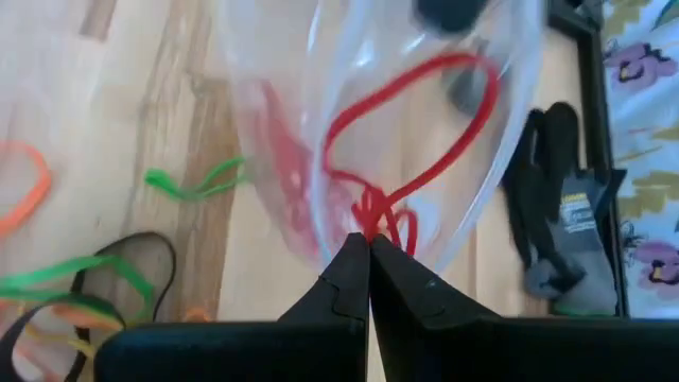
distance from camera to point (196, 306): 21.0 cm.
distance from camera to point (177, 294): 20.7 cm.
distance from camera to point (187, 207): 21.8 cm.
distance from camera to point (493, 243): 32.8 cm.
